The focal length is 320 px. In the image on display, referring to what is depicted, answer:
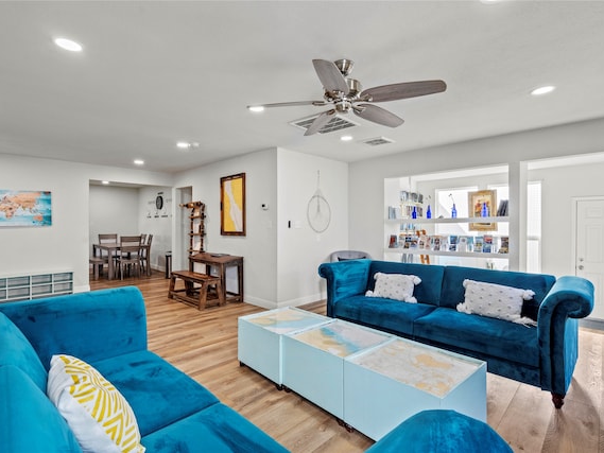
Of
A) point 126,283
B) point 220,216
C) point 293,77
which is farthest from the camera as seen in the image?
point 126,283

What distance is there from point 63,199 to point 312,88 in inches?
209

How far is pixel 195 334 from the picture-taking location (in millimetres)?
3642

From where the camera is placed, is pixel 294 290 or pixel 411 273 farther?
pixel 294 290

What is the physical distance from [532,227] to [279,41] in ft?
17.7

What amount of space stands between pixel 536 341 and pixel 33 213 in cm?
696

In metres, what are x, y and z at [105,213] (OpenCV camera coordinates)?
(-5.35, -0.35, 8.84)

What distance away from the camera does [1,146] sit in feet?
15.6

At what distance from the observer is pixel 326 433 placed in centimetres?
195

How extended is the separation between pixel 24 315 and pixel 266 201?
3307mm

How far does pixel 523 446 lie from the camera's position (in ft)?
6.06

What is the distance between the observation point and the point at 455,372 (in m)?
1.87

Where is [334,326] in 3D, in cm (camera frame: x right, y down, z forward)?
(27, 83, 268)

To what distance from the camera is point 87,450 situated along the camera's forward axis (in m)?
0.93

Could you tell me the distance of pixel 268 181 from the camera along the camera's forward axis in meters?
4.83

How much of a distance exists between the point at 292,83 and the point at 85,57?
4.75 ft

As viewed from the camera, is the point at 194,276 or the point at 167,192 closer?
the point at 194,276

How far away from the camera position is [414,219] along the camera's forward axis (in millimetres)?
5155

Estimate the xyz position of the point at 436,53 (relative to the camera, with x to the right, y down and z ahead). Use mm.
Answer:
(905, -1161, 2168)

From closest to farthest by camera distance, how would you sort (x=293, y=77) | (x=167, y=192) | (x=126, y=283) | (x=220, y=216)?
(x=293, y=77) < (x=220, y=216) < (x=126, y=283) < (x=167, y=192)

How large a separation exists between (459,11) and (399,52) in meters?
0.45

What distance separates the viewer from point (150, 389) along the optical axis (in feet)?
5.23

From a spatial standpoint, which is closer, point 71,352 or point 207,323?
point 71,352
